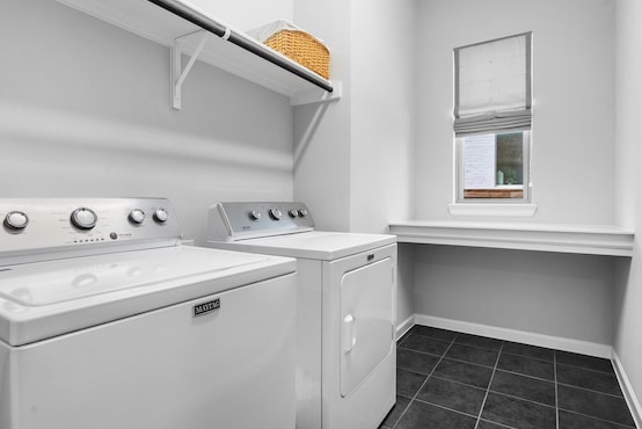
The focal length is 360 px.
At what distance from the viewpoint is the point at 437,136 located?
3.10 m

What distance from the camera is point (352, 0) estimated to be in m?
2.09

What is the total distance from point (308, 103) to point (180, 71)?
890 mm

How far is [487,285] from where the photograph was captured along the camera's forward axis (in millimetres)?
2897

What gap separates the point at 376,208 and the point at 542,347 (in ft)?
5.24

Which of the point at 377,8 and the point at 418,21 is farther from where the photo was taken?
the point at 418,21

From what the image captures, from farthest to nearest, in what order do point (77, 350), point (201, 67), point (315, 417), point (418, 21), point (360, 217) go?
point (418, 21) > point (360, 217) > point (201, 67) > point (315, 417) > point (77, 350)

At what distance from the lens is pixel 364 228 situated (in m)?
2.27

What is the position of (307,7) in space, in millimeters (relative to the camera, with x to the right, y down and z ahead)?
(-86, -1297, 2224)

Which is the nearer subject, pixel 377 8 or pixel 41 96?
pixel 41 96

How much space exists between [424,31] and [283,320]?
9.87ft

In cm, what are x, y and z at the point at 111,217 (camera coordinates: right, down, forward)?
(-66, 1, 112)

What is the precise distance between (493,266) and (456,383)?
110cm

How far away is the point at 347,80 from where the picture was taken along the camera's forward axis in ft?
6.88

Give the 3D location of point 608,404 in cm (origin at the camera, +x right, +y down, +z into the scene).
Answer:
(146, 96, 194)

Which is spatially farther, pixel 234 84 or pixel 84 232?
pixel 234 84

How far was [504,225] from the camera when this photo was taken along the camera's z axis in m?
2.42

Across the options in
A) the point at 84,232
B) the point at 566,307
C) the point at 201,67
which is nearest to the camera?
the point at 84,232

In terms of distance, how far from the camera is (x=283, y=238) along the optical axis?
171 cm

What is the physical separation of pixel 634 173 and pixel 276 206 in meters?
1.88

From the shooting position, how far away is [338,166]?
6.92ft

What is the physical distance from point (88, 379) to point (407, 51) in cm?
306

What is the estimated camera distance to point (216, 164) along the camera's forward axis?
67.5 inches
